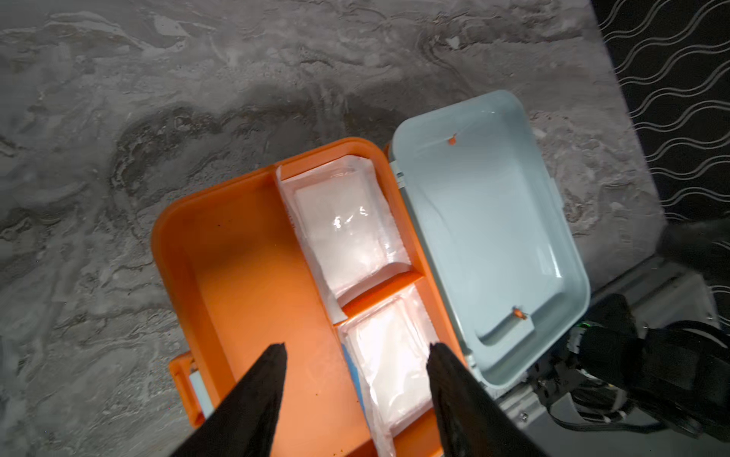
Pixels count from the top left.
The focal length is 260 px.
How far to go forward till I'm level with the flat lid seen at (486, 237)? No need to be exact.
Roughly 15 cm
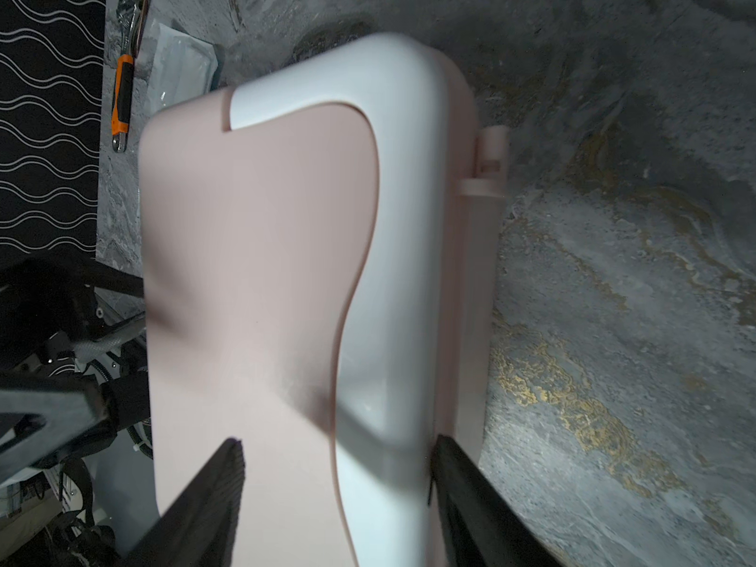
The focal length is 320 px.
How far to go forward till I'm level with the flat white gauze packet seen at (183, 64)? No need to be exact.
Roughly 36 cm
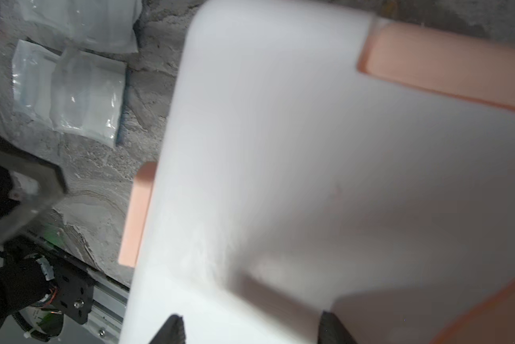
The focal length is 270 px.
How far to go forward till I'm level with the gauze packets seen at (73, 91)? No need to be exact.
Roughly 28 cm
